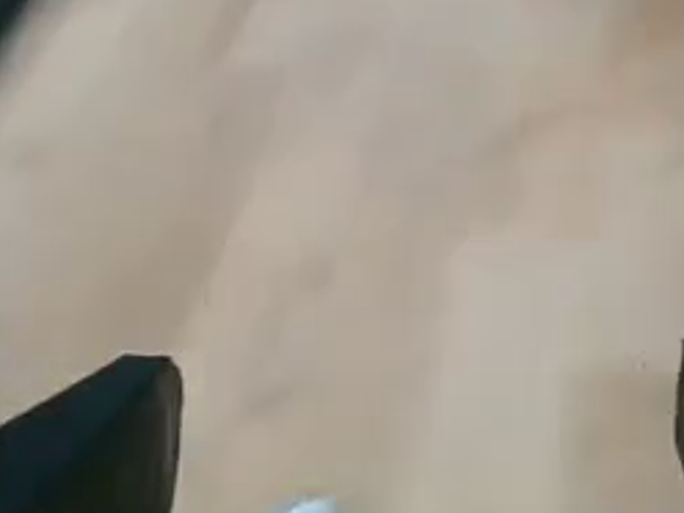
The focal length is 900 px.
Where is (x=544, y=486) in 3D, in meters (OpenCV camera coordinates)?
(0.063, 0.072, 0.283)

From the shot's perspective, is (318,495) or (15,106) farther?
(15,106)

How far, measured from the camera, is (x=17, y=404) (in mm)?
333

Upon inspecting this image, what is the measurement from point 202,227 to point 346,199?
0.197 ft

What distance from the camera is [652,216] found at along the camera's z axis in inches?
13.04

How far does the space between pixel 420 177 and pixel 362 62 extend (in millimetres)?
76

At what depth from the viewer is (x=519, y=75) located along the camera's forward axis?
0.384m

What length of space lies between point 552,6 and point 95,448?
37.2 centimetres

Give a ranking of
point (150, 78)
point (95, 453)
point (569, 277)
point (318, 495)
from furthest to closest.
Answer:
point (150, 78), point (569, 277), point (318, 495), point (95, 453)

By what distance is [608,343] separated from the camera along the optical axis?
0.306 m

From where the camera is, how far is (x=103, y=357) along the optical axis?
0.338 m

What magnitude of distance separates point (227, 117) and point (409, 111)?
82 millimetres

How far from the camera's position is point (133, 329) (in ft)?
1.127

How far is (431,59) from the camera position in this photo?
1.308ft

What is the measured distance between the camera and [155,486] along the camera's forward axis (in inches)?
3.74

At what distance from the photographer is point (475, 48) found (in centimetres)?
39.8

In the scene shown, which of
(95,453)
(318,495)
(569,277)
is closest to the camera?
(95,453)

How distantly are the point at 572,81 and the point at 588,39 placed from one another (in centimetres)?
2.6

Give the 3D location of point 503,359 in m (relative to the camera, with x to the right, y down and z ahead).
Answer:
(0.055, 0.035, 0.309)

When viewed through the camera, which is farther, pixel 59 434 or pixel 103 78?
pixel 103 78

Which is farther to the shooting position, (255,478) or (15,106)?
(15,106)

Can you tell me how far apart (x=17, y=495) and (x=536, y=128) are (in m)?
0.323

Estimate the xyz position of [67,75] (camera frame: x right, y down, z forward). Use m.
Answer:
(-0.135, -0.089, 0.436)
